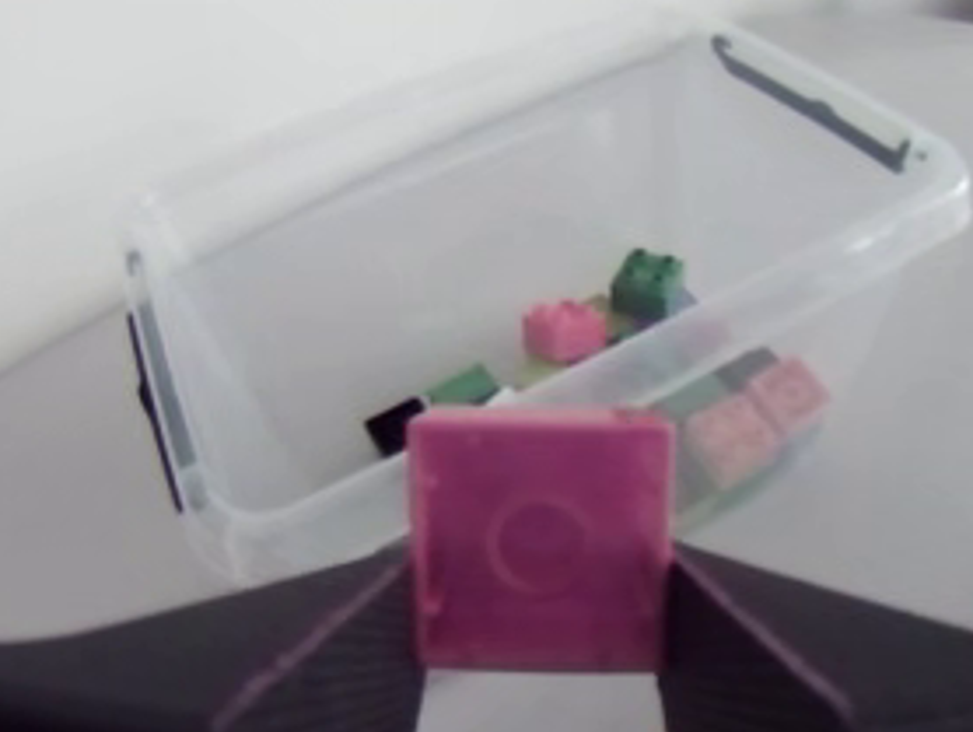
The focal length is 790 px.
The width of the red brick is 0.030 m.
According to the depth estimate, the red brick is 0.090 m from the camera.
